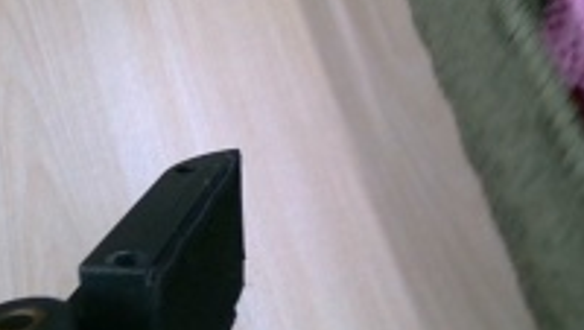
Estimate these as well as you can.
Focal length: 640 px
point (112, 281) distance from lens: 7.0 cm
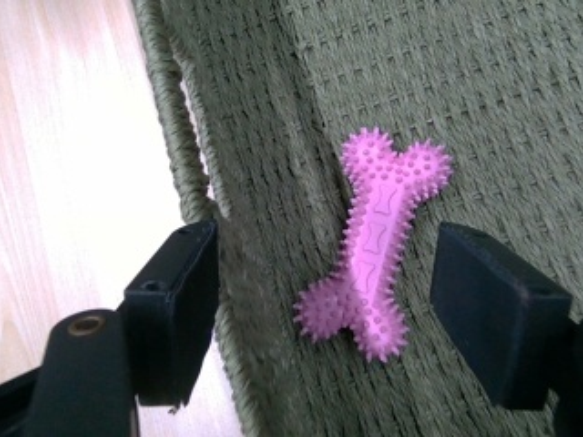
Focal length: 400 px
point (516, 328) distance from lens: 6.9 cm
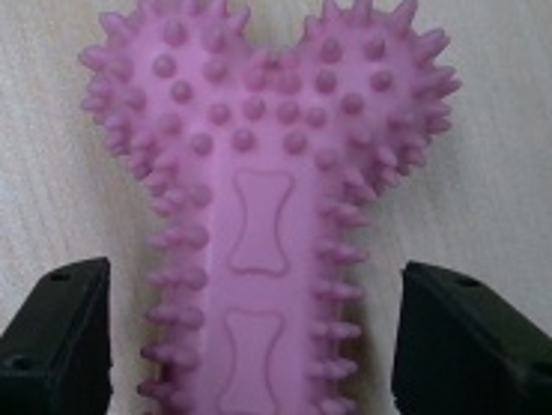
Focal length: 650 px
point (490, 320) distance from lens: 7.9 cm
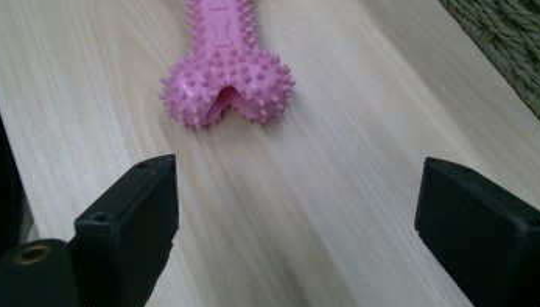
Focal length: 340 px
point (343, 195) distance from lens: 15.7 cm
